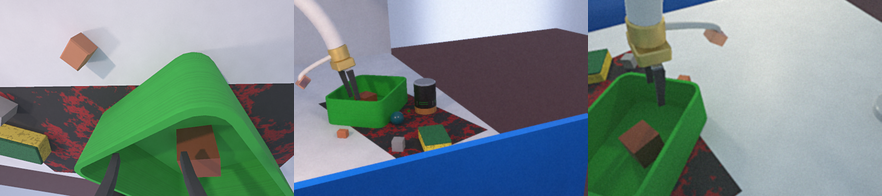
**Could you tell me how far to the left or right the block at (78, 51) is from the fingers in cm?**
The horizontal offset in the image from the tool tip to the block at (78, 51) is 7 cm left.

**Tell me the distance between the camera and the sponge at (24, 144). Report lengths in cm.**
The sponge at (24, 144) appears at a camera distance of 26 cm.

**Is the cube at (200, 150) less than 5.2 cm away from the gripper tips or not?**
No.

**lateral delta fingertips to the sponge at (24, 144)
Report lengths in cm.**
The lateral offset of the sponge at (24, 144) from the gripper fingertips is 23 cm left.

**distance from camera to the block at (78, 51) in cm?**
From the viewpoint of this photo, the block at (78, 51) is 14 cm away.

